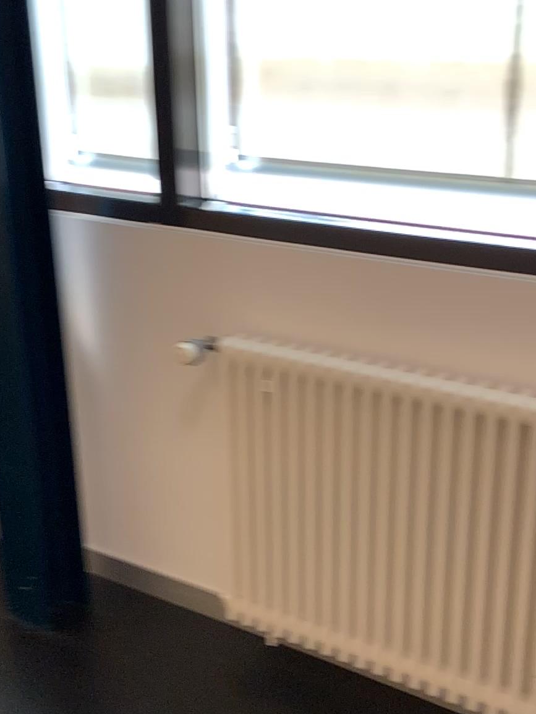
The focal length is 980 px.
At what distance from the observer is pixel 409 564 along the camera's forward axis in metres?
2.10

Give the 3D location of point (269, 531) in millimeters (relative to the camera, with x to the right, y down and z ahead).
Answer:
(5, 405, 2276)

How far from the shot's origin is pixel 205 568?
2.43 metres

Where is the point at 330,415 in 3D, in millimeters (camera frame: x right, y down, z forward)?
(134, 125, 2098)

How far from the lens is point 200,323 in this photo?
2.32 metres

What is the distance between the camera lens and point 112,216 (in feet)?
7.89

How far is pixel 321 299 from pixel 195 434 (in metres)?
0.46

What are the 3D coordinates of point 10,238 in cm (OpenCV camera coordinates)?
(-64, -29, 248)

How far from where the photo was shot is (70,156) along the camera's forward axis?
7.90 ft

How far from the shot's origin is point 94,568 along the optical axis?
9.31 ft

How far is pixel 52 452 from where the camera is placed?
2722 mm

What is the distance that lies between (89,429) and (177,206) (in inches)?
27.6

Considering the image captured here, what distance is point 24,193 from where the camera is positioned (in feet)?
8.04

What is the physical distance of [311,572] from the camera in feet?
7.38
